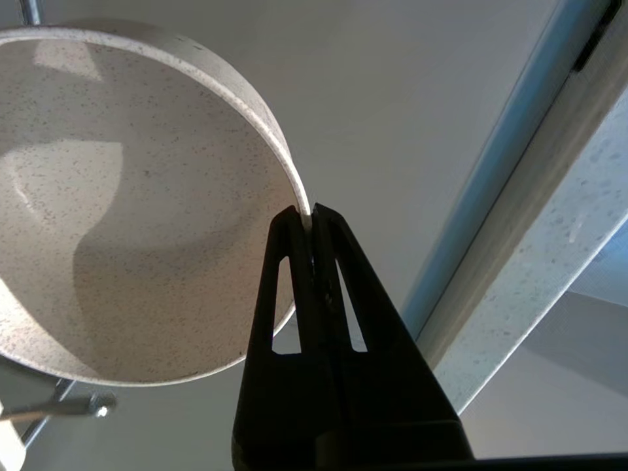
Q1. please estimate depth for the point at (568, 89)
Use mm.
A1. I'd say 265 mm.

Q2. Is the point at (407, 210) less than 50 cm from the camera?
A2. yep

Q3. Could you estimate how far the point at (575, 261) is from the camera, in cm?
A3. It's roughly 26.7 cm from the lens.

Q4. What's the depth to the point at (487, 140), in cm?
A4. Somewhere near 25.5 cm.

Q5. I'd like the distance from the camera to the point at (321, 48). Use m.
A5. The depth is 0.234 m.

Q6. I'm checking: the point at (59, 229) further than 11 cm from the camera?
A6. yep

